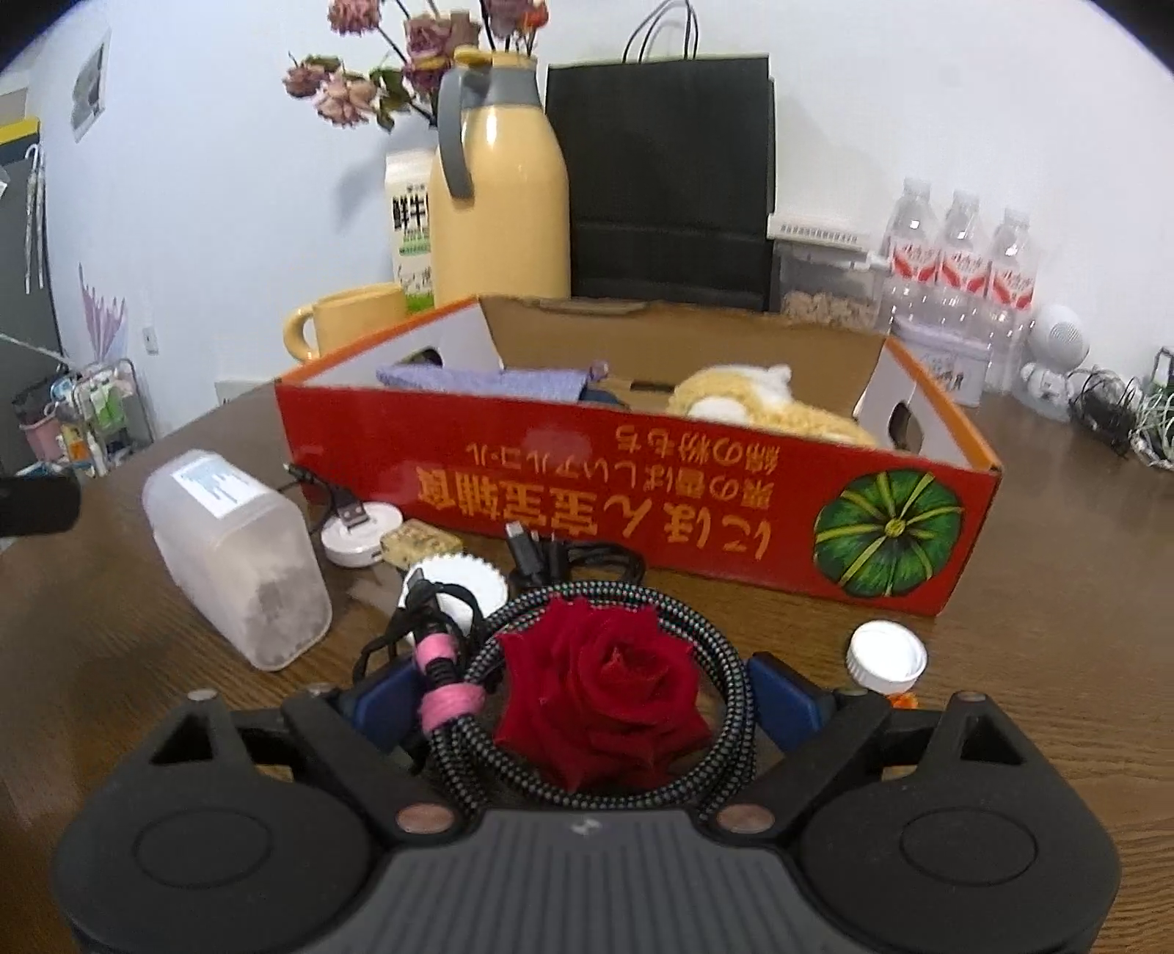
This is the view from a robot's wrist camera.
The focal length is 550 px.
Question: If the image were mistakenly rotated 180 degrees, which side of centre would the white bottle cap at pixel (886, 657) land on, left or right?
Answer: left

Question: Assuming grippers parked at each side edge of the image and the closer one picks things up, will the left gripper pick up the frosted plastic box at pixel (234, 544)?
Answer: yes

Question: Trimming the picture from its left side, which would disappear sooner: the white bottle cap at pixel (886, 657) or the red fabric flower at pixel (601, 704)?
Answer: the red fabric flower

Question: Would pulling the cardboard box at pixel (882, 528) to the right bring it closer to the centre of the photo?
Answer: no

